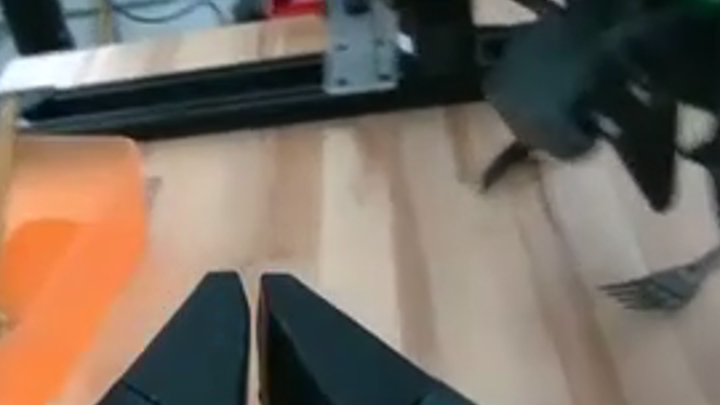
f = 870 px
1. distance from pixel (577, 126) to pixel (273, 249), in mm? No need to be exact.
Approximately 230 millimetres
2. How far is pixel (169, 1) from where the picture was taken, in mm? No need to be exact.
Approximately 2864 millimetres
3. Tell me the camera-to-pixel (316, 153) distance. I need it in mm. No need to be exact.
Approximately 625 millimetres
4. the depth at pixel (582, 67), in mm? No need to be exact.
Approximately 385 millimetres
